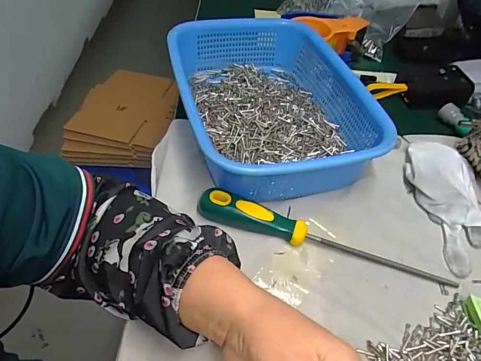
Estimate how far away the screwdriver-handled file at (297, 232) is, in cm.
35.4
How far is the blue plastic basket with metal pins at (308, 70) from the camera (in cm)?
45.6
